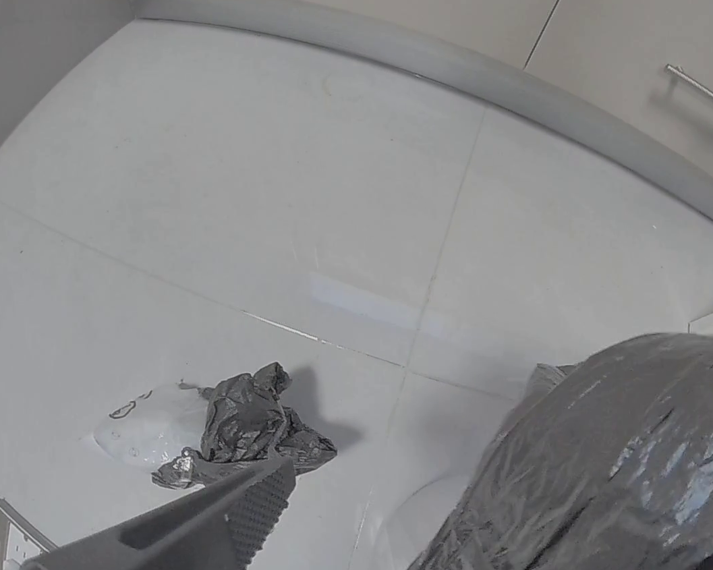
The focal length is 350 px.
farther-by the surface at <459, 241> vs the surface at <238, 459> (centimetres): 17.2
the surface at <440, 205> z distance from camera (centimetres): 42.9
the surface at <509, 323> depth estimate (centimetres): 36.7
